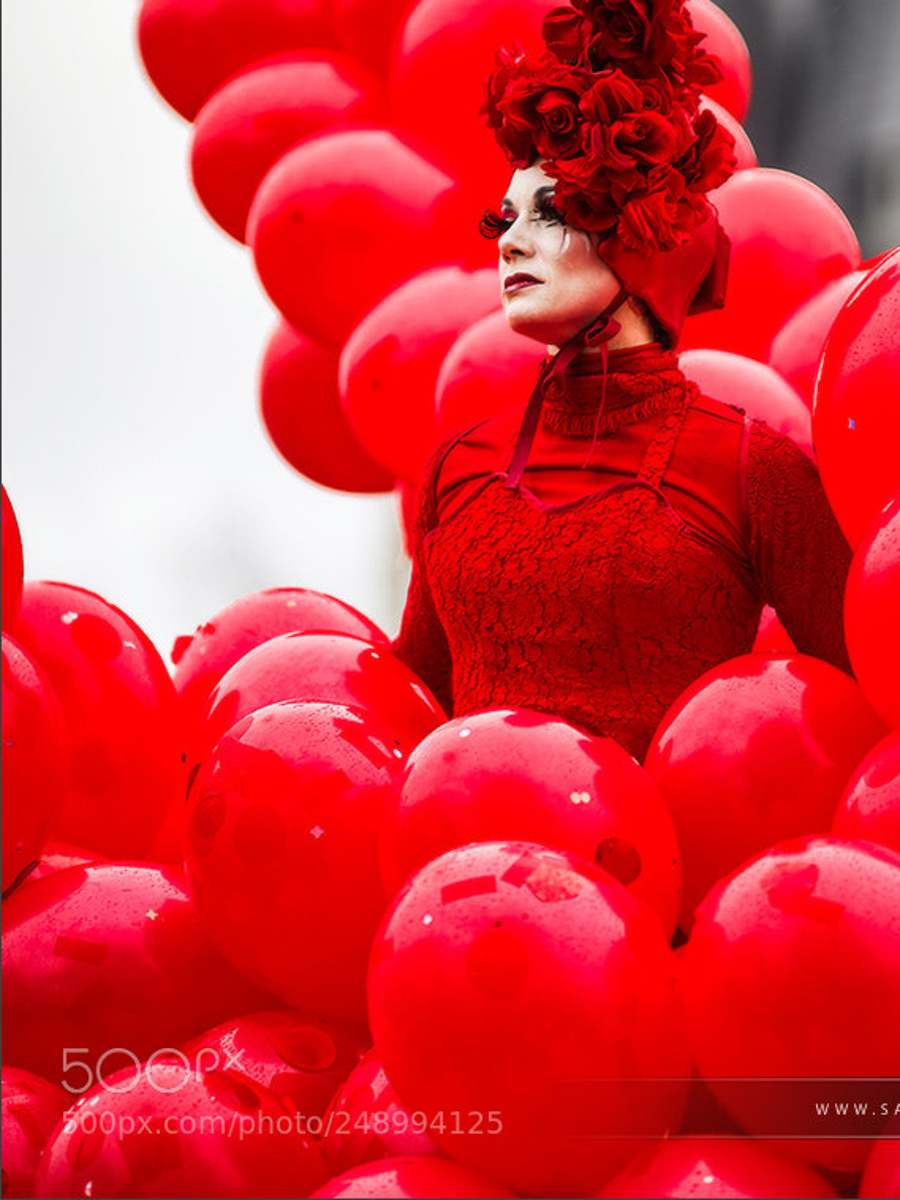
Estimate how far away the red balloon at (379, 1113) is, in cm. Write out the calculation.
Endpoints: (372, 1048), (428, 1155)
Actual size ≈ 10.3 cm
Size in pixels = √((428 - 372)² + (1155 - 1048)²) = 121 px
Focal length ≈ 1900 px
Distance = focal length · actual size / size in pixels = 1900 · 10.3 / 121 = 161.7 cm
